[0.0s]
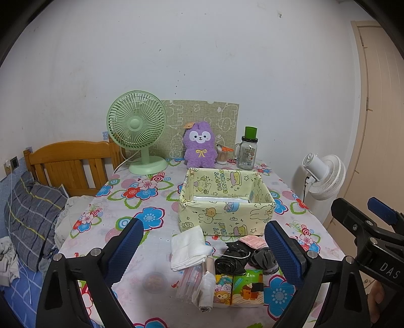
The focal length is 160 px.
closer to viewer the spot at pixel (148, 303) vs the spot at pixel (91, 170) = The spot at pixel (148, 303)
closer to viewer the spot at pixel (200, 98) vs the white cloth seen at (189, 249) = The white cloth seen at (189, 249)
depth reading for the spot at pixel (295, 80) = 62.3cm
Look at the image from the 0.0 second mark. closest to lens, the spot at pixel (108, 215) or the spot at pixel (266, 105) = The spot at pixel (108, 215)
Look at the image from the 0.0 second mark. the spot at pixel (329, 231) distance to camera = 101.2cm
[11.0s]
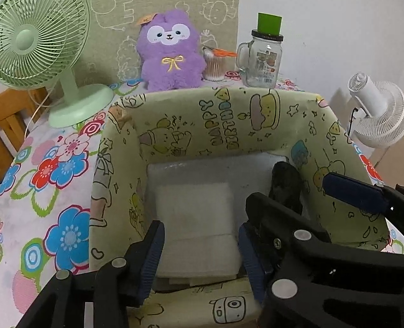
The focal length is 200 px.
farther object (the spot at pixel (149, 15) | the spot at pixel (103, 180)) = The spot at pixel (149, 15)
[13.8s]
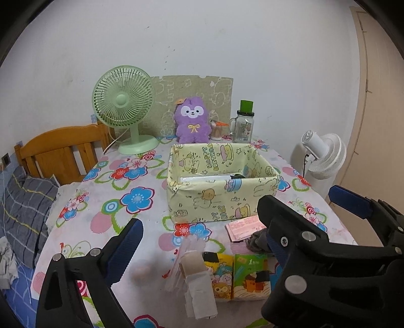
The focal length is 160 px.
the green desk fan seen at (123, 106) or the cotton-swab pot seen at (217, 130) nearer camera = The green desk fan
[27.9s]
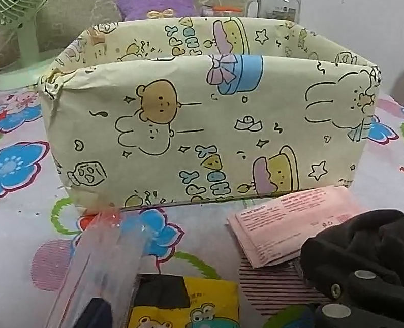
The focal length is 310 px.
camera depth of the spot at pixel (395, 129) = 31.9cm
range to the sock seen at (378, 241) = 10.4cm
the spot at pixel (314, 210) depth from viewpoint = 18.1cm
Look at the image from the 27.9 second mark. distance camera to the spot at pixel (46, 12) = 54.3cm
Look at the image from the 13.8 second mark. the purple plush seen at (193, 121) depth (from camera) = 56.9cm
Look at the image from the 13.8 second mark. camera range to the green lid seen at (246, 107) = 54.8cm
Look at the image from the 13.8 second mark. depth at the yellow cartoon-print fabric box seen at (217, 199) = 24.8cm
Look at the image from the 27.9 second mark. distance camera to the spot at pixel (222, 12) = 51.2cm
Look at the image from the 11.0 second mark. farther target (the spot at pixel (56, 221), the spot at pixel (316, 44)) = The spot at pixel (316, 44)
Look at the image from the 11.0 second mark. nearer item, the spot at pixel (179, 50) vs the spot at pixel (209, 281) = The spot at pixel (209, 281)
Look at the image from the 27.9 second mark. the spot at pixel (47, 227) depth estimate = 18.9cm
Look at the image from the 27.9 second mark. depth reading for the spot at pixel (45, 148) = 27.5cm
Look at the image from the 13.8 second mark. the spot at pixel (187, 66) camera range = 54.0cm
